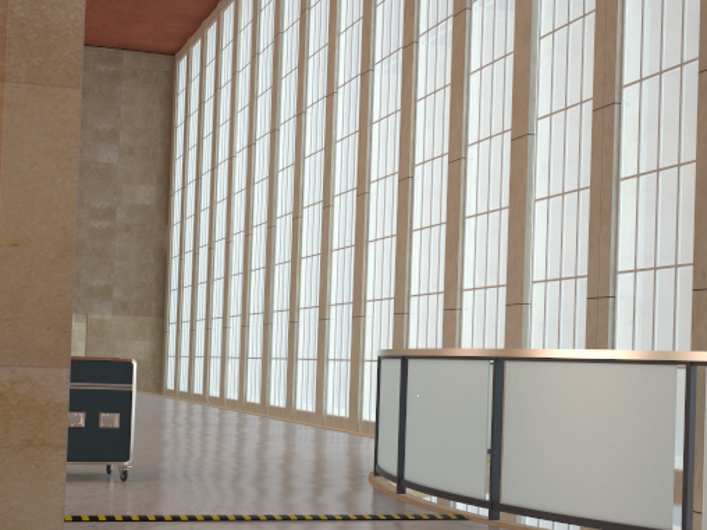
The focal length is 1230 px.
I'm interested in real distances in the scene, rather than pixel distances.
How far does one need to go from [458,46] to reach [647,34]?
8.02 m

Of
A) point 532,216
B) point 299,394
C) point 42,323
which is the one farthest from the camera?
point 299,394

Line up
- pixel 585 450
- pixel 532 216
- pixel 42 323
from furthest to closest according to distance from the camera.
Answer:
1. pixel 532 216
2. pixel 585 450
3. pixel 42 323

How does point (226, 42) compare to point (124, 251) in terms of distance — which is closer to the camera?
point (226, 42)

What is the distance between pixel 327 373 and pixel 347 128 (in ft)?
24.4

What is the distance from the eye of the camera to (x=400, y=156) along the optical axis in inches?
1281

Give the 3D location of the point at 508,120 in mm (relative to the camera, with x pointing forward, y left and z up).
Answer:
(26896, -3346, 3112)

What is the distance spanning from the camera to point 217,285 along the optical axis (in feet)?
173

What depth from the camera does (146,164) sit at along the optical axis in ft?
209

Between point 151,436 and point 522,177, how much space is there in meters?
9.28

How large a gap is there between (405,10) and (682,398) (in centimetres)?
1601

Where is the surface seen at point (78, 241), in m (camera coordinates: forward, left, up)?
(62.26, 13.93, 1.19)

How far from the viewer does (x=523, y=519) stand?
24.9 m

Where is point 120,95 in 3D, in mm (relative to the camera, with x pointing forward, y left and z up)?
(63489, 11967, 8684)

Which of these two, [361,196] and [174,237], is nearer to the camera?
[361,196]

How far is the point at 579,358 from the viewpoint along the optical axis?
11541 mm

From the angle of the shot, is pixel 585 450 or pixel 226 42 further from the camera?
pixel 226 42

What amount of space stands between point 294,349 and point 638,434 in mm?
30137

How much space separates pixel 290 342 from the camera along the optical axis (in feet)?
135

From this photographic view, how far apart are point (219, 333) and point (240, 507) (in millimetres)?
39293

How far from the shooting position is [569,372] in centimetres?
1167

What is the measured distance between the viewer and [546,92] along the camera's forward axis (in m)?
25.3

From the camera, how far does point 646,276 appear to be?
21.4 metres
